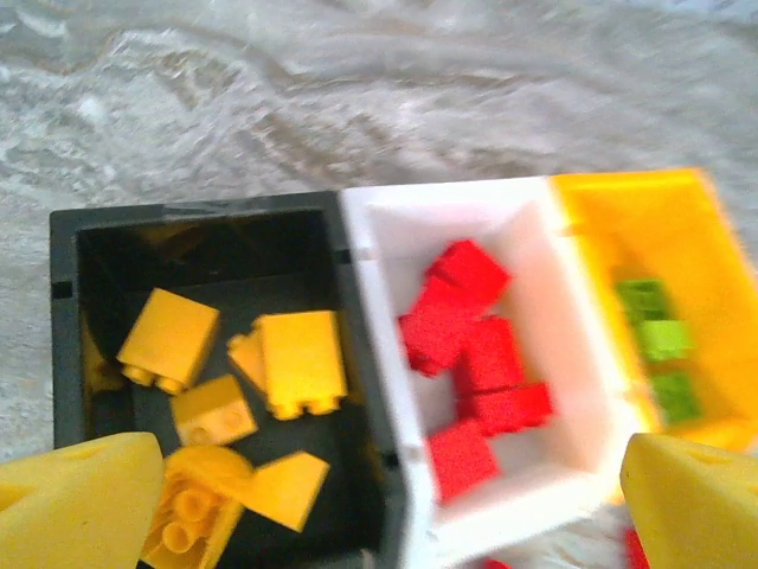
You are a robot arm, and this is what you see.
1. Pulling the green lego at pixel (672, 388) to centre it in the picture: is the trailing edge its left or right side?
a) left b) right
b) right
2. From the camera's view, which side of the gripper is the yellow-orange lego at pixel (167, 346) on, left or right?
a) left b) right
a) left
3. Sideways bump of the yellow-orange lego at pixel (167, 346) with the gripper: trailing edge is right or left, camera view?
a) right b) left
a) right
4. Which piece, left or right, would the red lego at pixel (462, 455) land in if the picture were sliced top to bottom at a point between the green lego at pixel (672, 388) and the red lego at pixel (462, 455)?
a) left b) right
a) left
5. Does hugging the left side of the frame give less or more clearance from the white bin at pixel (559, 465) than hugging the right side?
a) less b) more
b) more
